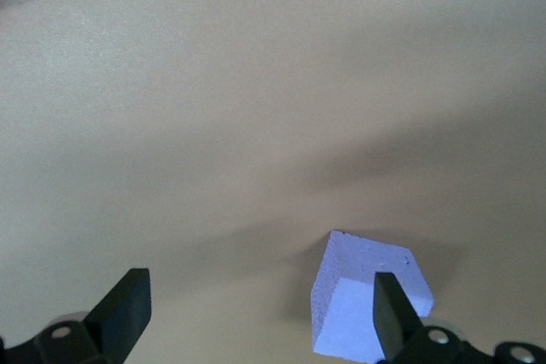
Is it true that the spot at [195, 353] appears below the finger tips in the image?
Yes.
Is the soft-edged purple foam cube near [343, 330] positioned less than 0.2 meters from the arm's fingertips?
Yes.
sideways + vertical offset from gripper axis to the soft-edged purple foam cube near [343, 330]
0.046 meters right, 0.059 meters down.
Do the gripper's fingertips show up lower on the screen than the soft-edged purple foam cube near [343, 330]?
No.
